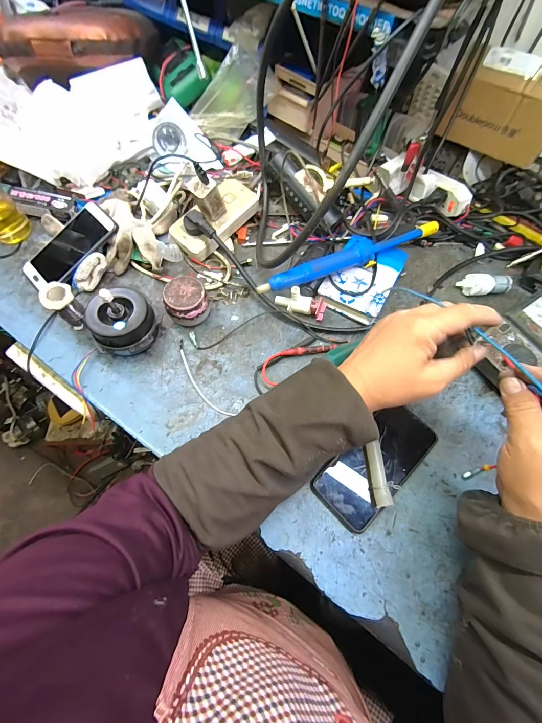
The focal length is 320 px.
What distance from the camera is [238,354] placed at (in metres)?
0.457

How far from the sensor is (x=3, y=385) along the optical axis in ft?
3.846

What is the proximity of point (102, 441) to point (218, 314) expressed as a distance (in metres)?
0.823

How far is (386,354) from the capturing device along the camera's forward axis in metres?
0.286

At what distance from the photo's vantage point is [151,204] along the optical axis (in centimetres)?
54.4

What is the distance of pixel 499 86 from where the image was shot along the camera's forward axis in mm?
482

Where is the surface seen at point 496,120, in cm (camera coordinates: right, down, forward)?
(36.1, -38.6, 50.6)

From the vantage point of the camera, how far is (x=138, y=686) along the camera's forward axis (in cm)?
16.9

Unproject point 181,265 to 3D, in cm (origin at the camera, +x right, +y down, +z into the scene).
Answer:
(-14.9, -15.9, 52.5)

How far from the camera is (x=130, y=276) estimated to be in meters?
0.513

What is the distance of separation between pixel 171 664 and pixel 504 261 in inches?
27.71

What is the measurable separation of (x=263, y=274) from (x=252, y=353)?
14.9cm

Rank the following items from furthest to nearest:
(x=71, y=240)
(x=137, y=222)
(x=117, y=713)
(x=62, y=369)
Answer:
1. (x=71, y=240)
2. (x=137, y=222)
3. (x=62, y=369)
4. (x=117, y=713)

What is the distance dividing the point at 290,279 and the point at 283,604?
43.2 cm

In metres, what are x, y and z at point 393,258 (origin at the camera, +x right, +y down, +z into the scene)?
(0.199, -0.166, 0.512)

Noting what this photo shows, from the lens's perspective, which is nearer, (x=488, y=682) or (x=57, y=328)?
(x=488, y=682)

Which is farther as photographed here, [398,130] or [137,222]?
[398,130]

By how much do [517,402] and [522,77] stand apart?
0.515 m

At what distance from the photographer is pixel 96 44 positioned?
0.550 meters

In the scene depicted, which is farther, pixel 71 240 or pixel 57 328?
pixel 71 240

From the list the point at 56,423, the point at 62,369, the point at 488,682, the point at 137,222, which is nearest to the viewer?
the point at 488,682

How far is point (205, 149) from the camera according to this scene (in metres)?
0.607

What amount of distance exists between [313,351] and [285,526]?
22.7 cm
